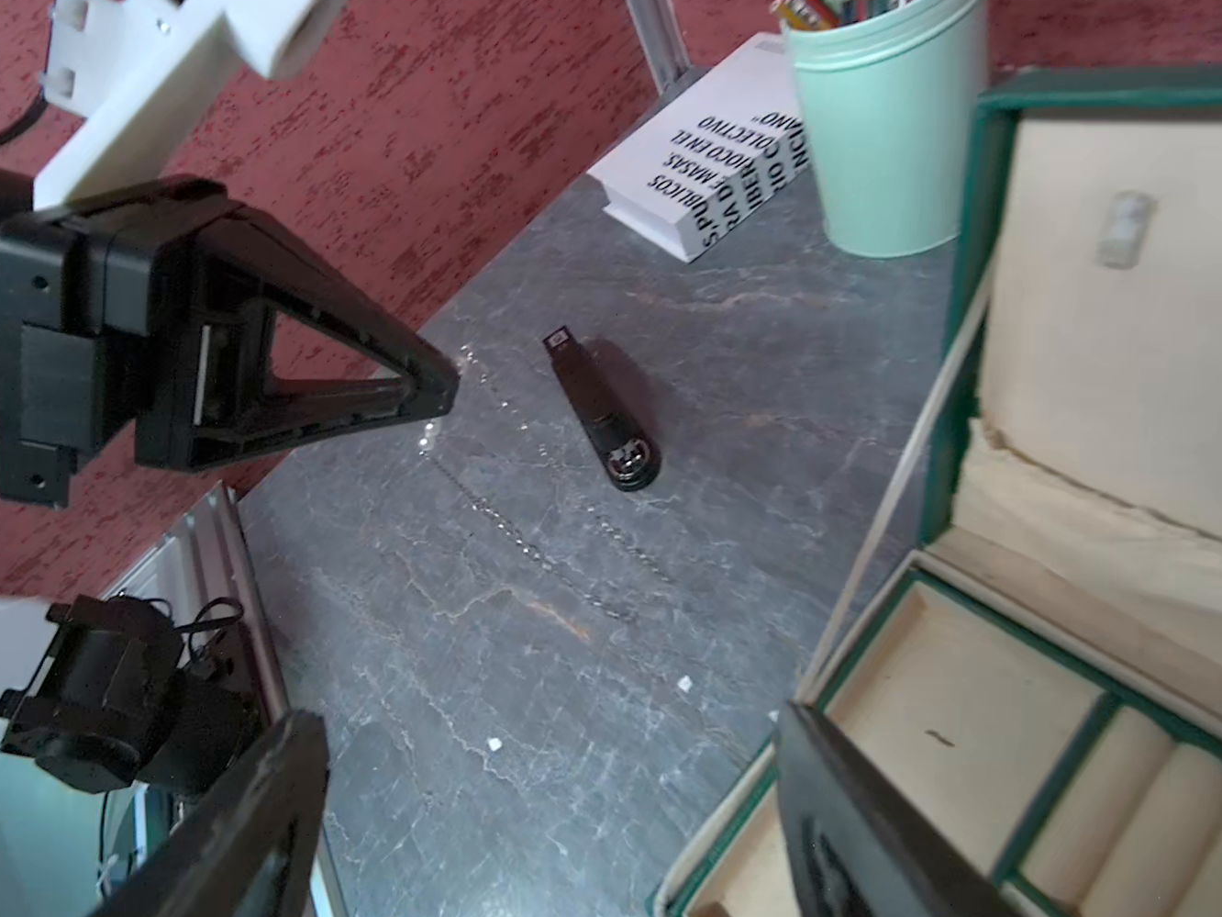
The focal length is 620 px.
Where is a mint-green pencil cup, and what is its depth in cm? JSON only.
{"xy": [891, 77], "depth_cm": 34.7}
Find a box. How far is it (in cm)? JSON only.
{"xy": [1129, 677], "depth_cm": 20.2}
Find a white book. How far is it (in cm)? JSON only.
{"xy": [701, 165], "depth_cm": 53.3}
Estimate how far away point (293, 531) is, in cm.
57.3
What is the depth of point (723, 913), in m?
0.227
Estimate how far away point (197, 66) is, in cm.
15.1
